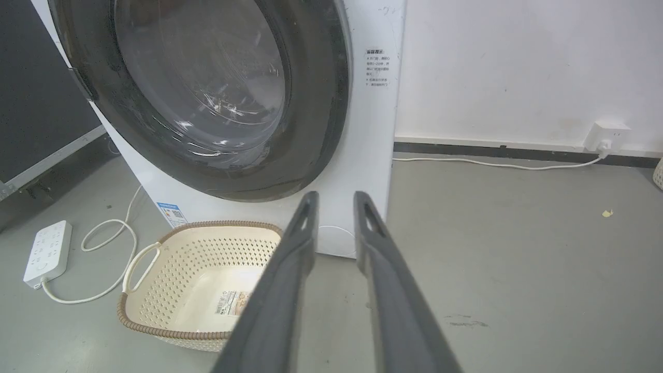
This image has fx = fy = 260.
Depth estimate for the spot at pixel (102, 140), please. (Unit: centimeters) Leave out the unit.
115
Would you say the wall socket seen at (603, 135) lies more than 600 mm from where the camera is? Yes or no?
Yes
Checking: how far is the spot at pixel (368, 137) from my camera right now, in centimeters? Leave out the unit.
40
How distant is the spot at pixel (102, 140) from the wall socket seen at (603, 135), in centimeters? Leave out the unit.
198
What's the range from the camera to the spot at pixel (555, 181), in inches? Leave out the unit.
32
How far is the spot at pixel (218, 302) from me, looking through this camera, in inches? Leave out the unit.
23
